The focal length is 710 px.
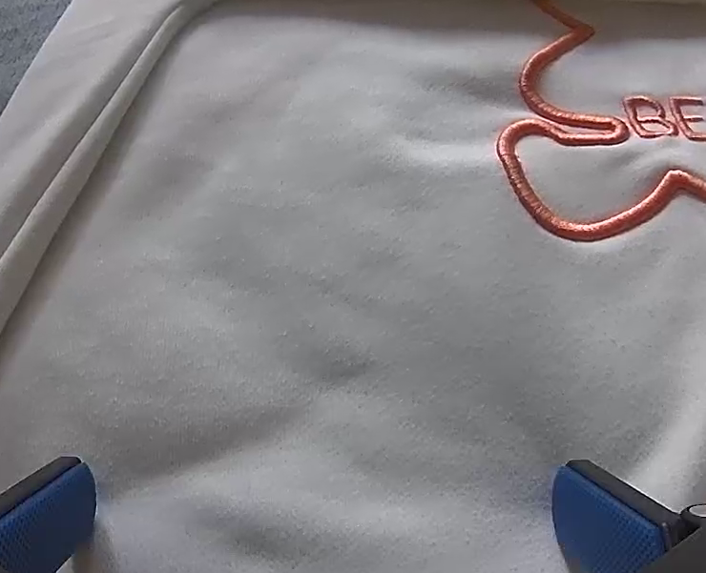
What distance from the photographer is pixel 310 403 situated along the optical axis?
153mm

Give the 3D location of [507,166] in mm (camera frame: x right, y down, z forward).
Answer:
(41, -32, 183)

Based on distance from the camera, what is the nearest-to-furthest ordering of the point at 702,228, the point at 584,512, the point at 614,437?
the point at 584,512 → the point at 614,437 → the point at 702,228

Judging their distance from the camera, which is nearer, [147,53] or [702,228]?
[702,228]

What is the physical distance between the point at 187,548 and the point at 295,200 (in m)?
0.089

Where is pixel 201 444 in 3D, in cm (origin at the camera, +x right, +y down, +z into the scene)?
(-3.2, 3.4, 14.8)

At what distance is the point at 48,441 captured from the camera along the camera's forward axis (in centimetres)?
14.8

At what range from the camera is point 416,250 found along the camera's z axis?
0.171 metres

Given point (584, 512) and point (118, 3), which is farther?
point (118, 3)

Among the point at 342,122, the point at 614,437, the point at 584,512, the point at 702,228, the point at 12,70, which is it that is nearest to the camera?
the point at 584,512

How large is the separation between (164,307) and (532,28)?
146 millimetres

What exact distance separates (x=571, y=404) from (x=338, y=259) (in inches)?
2.53

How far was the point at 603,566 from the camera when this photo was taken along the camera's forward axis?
10.8 cm

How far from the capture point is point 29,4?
0.821 feet

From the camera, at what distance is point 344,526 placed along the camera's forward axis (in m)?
0.138

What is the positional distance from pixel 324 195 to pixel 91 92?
0.252ft

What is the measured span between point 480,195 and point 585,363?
5.1 centimetres

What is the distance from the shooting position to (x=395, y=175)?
18.3cm

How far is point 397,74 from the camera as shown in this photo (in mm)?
204

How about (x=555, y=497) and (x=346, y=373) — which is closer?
(x=555, y=497)

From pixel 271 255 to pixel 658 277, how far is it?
0.311 feet

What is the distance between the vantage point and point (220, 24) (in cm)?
22.0

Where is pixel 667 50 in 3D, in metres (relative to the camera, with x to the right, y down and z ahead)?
(0.103, -0.077, 0.208)
